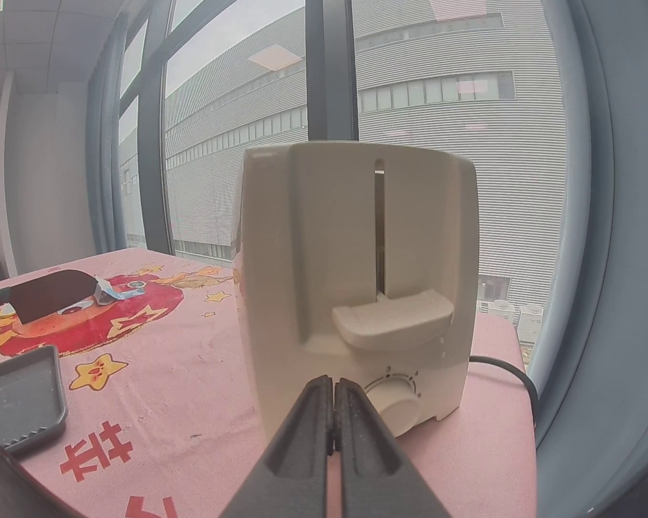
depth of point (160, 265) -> 559 mm
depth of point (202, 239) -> 1323 mm
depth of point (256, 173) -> 86 mm
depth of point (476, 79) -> 431 mm
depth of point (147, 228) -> 1468 mm
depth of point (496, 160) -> 461 mm
